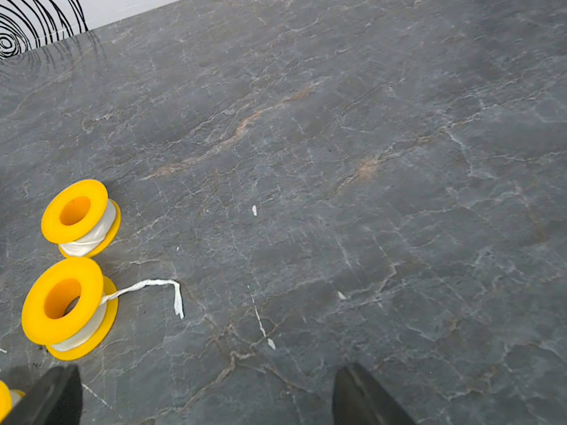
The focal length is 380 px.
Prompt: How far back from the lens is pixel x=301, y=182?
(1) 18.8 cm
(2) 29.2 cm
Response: (2) 29.2 cm

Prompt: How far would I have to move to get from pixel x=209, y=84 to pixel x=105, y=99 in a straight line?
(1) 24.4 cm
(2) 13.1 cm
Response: (2) 13.1 cm

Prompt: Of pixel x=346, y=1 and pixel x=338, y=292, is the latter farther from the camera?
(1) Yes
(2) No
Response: (2) No

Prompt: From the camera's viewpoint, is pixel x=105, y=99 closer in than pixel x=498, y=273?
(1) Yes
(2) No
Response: (2) No

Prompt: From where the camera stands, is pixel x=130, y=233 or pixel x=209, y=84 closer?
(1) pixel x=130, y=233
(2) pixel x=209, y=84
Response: (1) pixel x=130, y=233

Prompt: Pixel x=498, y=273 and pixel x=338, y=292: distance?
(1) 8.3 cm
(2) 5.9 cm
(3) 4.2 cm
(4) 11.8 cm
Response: (1) 8.3 cm

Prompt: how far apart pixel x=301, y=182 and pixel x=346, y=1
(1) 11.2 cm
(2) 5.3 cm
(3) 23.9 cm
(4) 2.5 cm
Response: (3) 23.9 cm

